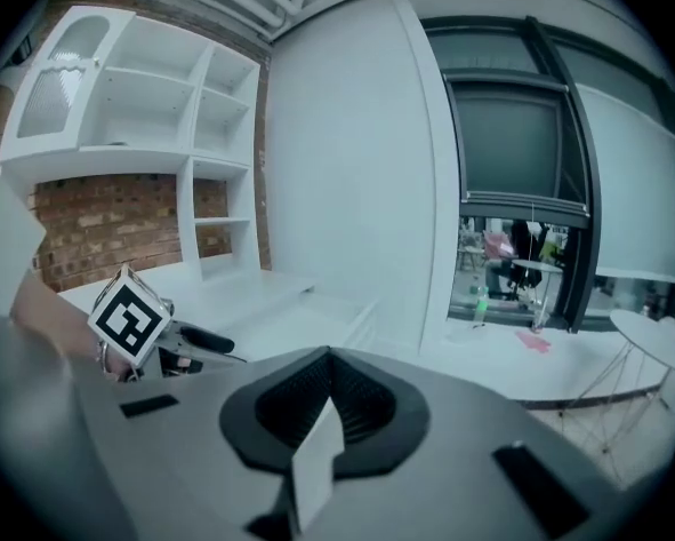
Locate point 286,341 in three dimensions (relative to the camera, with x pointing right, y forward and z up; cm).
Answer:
(-14.8, 47.2, -20.6)

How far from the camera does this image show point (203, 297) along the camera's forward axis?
0.47 m

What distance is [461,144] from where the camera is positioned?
69.8 centimetres

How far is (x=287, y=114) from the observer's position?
850 millimetres

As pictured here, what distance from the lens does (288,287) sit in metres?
0.57

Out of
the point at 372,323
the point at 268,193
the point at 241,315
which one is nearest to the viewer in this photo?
the point at 241,315

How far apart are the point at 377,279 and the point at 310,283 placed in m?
0.36

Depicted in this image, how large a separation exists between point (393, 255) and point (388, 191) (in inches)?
11.41

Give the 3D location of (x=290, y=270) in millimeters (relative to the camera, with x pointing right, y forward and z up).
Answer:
(-308, 1114, -1)

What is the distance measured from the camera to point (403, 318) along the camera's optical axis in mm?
813

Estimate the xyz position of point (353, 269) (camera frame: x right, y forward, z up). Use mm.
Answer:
(82, 885, 6)

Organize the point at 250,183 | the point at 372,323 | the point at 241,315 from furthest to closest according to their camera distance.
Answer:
the point at 250,183
the point at 372,323
the point at 241,315

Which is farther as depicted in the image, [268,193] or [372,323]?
[268,193]

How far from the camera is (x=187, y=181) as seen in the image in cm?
47.2

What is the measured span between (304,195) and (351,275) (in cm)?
52.4

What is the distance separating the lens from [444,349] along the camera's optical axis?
2.370 ft

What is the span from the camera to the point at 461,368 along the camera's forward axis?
690 mm

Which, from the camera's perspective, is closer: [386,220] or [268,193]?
[386,220]

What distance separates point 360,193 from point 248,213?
1.754 feet

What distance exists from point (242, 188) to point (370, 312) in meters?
0.78

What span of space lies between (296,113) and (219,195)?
0.68m

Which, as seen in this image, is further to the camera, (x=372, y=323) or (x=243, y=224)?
(x=243, y=224)

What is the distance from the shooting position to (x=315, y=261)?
3.250 feet
